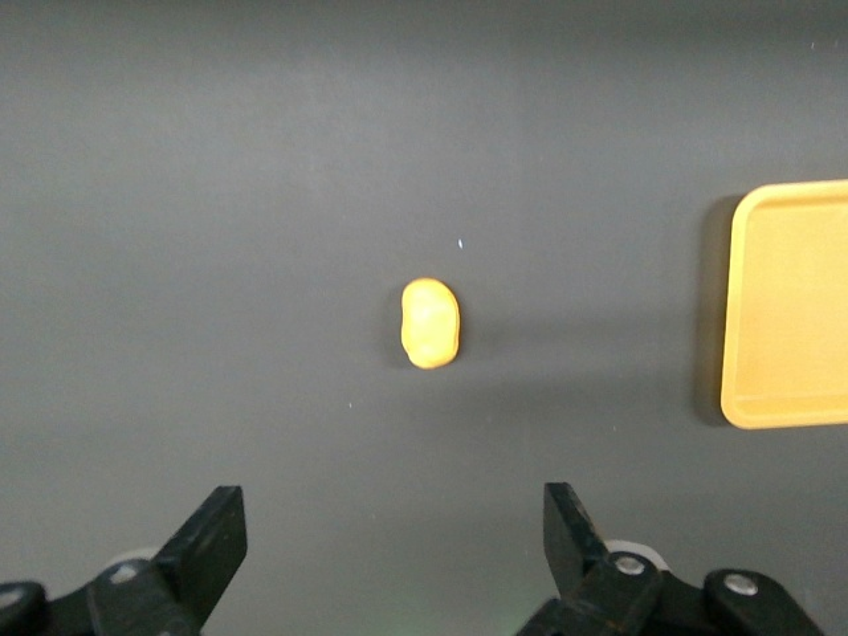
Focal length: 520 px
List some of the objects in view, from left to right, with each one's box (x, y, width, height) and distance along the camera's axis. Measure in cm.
- yellow oval object: [401, 278, 59, 92], 50.6 cm
- yellow plastic tray: [721, 180, 127, 248], 55.8 cm

